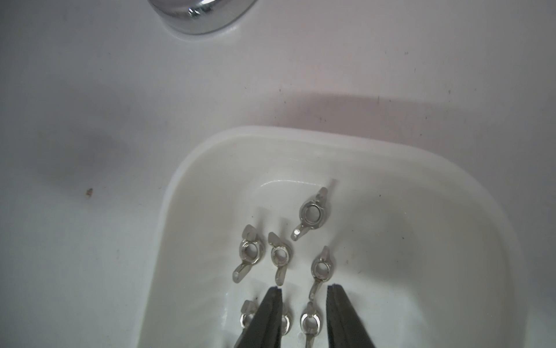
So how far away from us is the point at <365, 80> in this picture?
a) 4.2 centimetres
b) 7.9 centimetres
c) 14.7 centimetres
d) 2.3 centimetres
c
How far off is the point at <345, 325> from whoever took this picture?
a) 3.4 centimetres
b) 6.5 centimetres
b
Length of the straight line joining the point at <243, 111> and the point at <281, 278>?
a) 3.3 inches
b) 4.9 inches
b
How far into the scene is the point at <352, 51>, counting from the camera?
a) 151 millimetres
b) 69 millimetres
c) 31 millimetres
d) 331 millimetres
a
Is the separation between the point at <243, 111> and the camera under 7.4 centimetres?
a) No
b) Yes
a
